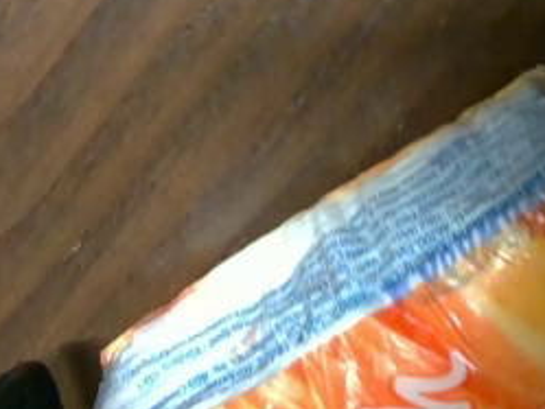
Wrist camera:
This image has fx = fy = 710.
depth reading for the surface at column 145, row 305	10.5 centimetres
depth reading for the orange snack packet at column 441, row 329	7.2 centimetres
depth reading for the surface at column 325, row 68	8.8 centimetres
